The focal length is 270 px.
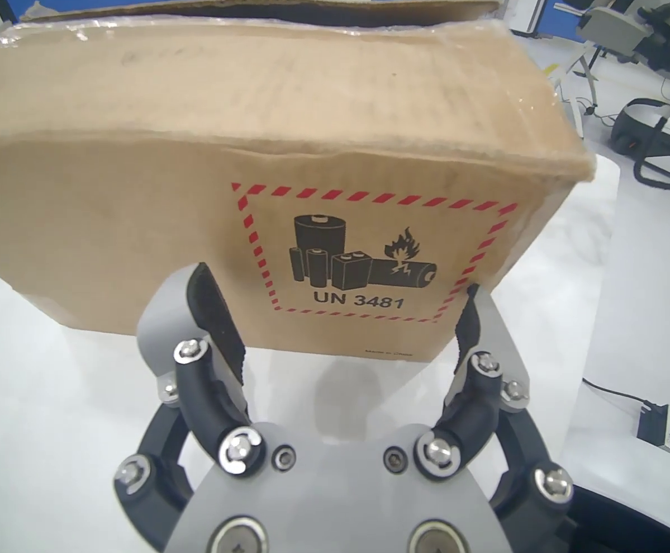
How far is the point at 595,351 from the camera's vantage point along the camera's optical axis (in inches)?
33.99

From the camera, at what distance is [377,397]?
192 mm

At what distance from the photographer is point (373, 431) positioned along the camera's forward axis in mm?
180

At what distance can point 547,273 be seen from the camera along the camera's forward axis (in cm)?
27.4

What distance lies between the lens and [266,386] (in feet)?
0.632

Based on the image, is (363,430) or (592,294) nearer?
(363,430)

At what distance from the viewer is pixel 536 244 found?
29.8 cm

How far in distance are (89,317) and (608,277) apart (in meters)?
1.608

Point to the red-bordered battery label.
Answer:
(364, 256)

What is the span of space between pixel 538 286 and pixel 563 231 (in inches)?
4.26

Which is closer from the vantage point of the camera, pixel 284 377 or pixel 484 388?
pixel 484 388

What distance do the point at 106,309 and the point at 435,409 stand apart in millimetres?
239

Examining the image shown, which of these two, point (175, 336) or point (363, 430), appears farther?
point (363, 430)

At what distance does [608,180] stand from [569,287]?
264 millimetres

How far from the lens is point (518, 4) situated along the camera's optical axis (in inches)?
155.05

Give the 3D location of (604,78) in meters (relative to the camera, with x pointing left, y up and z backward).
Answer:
(-2.998, 2.205, -2.554)

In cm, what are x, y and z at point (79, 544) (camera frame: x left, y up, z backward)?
(14.6, -15.3, -13.5)

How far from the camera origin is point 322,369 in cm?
20.0
